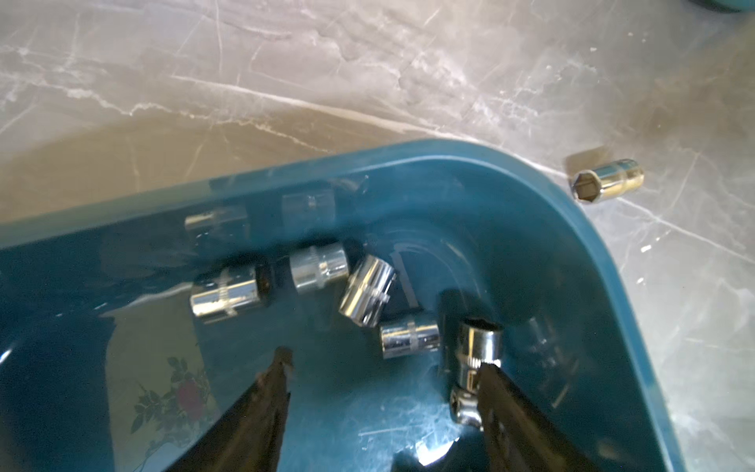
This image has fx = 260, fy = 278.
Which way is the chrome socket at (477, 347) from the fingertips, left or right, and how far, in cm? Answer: 4.1 centimetres right
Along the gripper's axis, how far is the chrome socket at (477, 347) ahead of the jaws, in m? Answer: 0.015 metres
